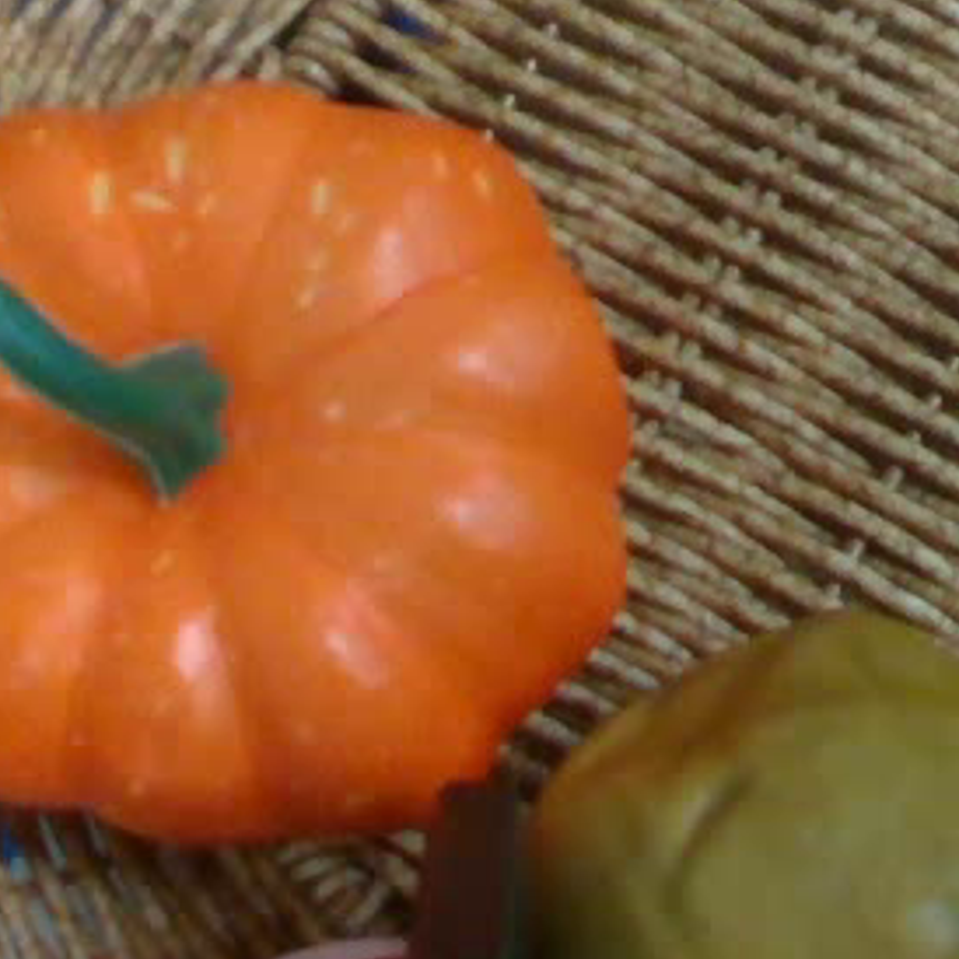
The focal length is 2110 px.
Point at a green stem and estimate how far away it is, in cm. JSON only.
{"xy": [155, 404], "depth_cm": 19.2}
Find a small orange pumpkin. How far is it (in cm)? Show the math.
Location: (211, 491)
Endpoints: (217, 89), (217, 838)
Apparent size = 838 − 89 = 749 px
Real size ≈ 7.2 cm
Distance = focal length × real size ÷ apparent size = 2110 × 7.2 ÷ 749 = 20.3 cm
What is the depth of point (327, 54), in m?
0.261
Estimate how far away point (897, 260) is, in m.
0.251
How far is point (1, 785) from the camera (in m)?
0.200
